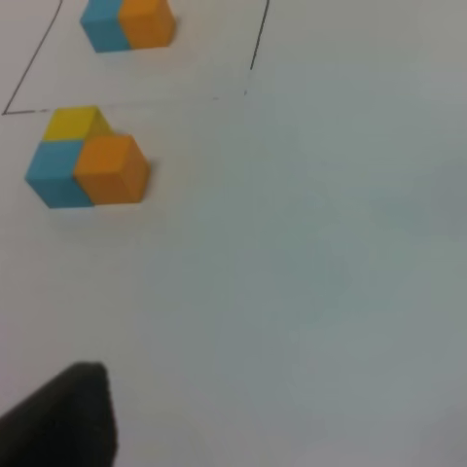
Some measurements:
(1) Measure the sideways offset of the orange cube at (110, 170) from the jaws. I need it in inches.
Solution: Left by 5.9 inches
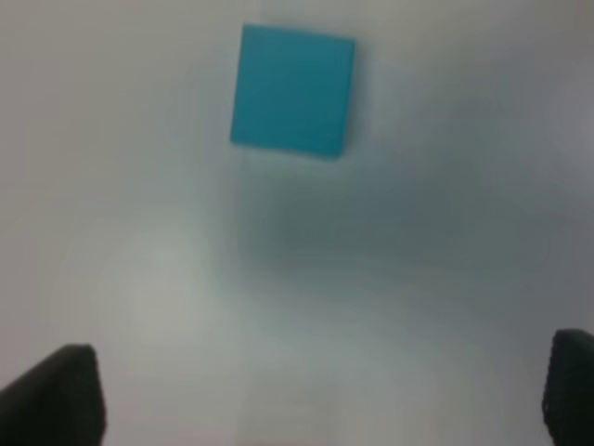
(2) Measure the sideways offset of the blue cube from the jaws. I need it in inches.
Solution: Left by 0.2 inches
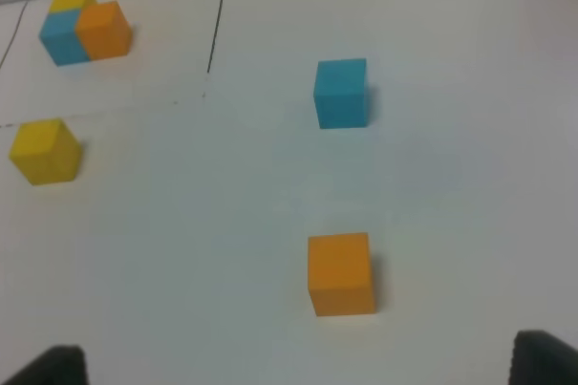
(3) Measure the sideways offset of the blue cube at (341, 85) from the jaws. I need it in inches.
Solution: Right by 2.1 inches
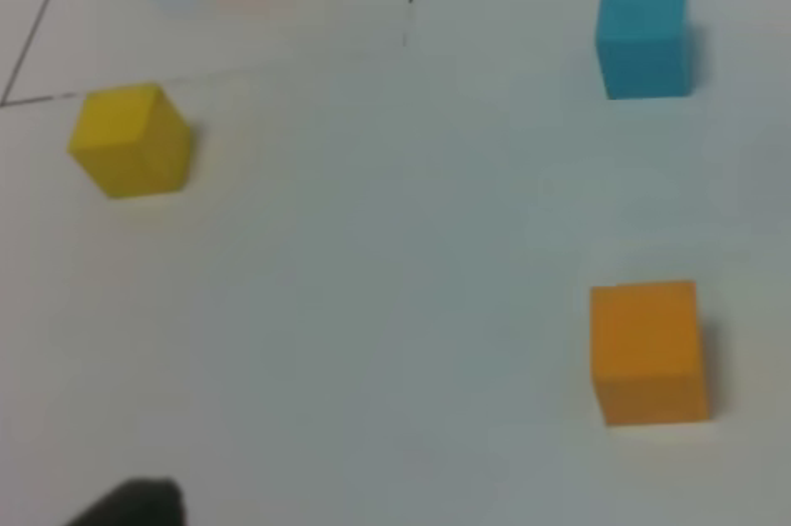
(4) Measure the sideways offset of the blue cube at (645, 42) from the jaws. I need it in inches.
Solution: Right by 2.4 inches
